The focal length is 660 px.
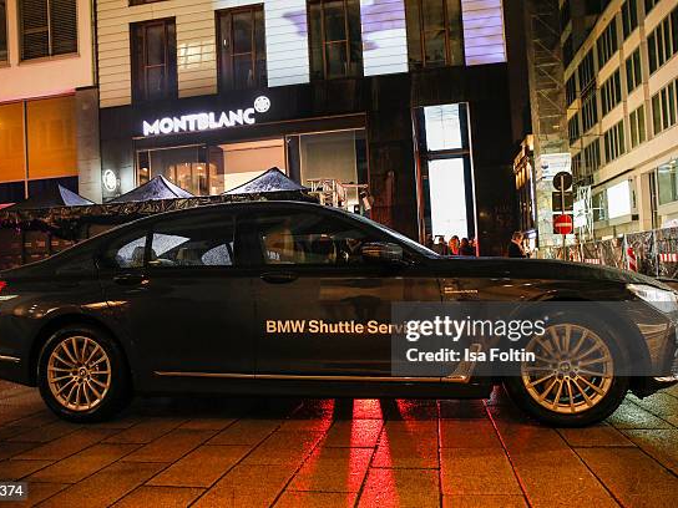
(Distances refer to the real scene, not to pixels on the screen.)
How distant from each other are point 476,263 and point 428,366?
0.81m

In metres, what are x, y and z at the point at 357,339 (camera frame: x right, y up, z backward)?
(0.13, -0.60, -4.59)

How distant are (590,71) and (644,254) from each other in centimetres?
4516

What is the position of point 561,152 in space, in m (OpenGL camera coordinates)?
(8.07, 3.69, -24.04)

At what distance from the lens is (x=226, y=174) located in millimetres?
18707

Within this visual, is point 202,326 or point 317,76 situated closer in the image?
point 202,326

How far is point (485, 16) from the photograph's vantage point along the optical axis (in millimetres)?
17303

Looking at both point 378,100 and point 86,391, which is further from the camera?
point 378,100

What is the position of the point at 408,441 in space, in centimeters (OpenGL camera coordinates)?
(46, -126, -441)

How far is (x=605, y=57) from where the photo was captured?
52.2 metres

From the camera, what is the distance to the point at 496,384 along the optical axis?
4.62 metres

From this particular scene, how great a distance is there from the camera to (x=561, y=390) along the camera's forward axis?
456cm

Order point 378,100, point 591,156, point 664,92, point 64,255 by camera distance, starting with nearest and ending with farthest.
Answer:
point 64,255, point 378,100, point 664,92, point 591,156

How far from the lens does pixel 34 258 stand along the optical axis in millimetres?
18571

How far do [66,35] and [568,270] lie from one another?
19.4m

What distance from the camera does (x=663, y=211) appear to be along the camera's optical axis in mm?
40882

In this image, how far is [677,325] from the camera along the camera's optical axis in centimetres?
459

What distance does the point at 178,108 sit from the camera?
1839 centimetres

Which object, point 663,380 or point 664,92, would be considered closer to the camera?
point 663,380

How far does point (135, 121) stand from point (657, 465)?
1749cm

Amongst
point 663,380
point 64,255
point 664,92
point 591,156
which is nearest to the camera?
point 663,380

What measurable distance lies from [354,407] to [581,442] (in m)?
1.86

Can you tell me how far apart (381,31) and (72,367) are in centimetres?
1467
